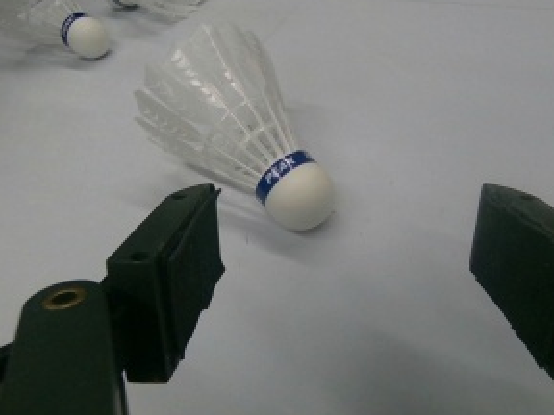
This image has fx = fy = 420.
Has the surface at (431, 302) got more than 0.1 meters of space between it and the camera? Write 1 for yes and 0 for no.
1

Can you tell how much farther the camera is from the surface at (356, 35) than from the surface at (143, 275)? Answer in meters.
0.178

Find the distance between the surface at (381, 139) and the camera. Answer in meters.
0.184

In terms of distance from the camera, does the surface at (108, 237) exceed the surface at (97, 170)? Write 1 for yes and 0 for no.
0

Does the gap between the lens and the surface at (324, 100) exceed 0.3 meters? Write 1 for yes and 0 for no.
0

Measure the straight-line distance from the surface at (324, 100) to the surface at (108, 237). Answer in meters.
0.119

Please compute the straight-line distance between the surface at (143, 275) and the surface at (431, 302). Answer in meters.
0.098

